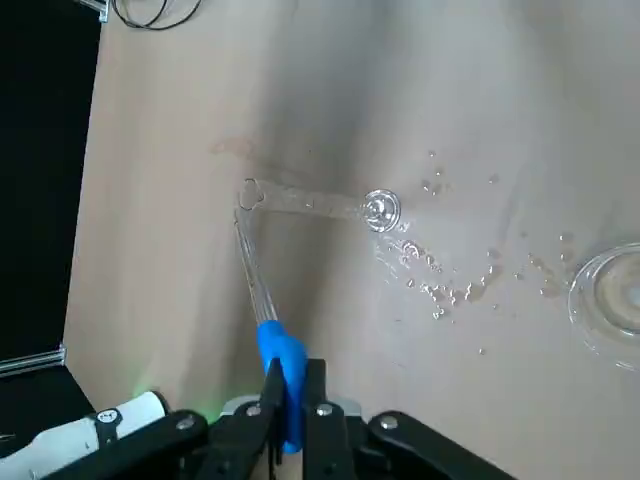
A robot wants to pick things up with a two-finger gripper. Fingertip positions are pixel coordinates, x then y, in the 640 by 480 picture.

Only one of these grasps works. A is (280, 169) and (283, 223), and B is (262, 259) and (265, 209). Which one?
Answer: A

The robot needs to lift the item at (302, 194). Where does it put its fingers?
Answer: [[260, 223], [263, 173]]

